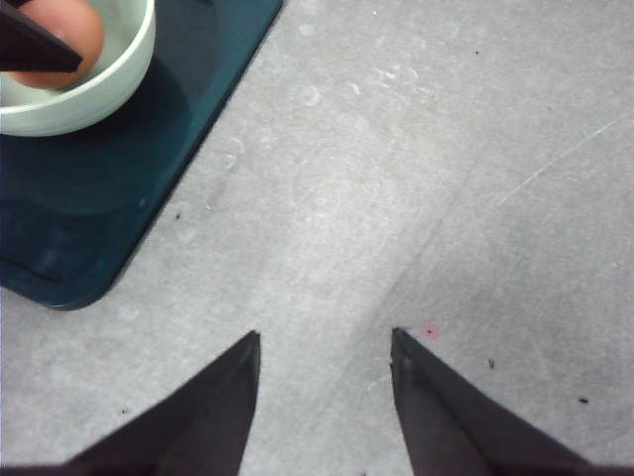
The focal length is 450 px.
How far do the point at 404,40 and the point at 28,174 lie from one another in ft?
0.849

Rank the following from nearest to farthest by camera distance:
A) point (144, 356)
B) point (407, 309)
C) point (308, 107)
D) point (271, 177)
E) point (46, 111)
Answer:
point (46, 111) → point (144, 356) → point (407, 309) → point (271, 177) → point (308, 107)

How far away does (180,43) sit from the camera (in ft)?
0.980

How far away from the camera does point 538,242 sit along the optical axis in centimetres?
27.7

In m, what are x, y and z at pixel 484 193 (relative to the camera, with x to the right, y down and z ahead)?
(0.101, -0.027, 0.286)

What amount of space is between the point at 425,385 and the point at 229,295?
17.1cm

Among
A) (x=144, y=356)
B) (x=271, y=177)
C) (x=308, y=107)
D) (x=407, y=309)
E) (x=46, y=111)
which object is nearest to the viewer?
(x=46, y=111)

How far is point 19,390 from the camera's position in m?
0.221

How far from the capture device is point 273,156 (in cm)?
28.1

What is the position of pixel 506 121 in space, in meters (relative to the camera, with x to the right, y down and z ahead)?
(0.124, -0.079, 0.307)

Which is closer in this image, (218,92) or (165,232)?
(165,232)

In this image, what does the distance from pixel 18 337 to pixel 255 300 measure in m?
0.120

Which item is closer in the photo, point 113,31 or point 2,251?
point 2,251

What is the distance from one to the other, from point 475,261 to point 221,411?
0.213 m

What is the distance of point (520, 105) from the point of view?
313 mm

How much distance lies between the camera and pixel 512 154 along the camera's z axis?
298 millimetres

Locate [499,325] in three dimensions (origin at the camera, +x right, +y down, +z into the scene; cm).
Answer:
(9.9, 5.1, 25.6)

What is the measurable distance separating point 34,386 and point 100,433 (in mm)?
41

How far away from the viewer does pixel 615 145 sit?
30.9 cm

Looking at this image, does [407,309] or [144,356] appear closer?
[144,356]

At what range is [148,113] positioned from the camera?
0.278 m

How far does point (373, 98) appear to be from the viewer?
30.3 centimetres

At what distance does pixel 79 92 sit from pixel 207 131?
8.2 centimetres
